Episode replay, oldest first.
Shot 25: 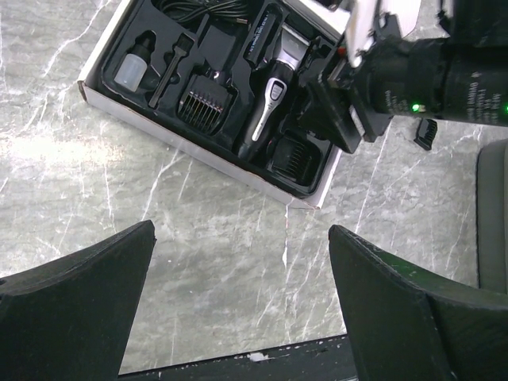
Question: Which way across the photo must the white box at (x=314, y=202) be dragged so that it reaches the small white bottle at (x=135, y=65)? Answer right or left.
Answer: Left

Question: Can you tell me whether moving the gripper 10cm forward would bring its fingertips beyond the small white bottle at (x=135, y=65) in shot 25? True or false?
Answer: False

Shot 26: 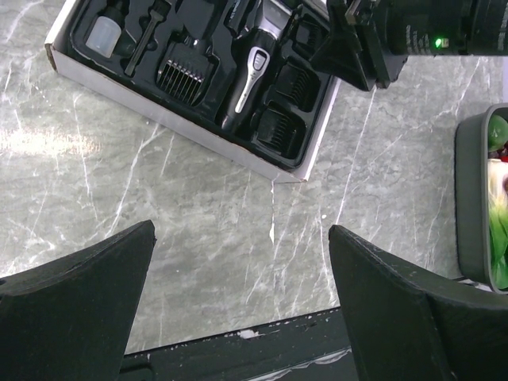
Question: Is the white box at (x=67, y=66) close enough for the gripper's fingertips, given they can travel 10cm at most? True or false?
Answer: False

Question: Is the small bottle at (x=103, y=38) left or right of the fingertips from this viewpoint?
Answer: Left

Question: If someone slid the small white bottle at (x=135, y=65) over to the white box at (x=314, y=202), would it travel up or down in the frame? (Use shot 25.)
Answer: Down

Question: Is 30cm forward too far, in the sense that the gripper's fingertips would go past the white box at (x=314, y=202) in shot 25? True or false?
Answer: True

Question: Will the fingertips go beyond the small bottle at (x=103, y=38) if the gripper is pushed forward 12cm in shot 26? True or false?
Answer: False

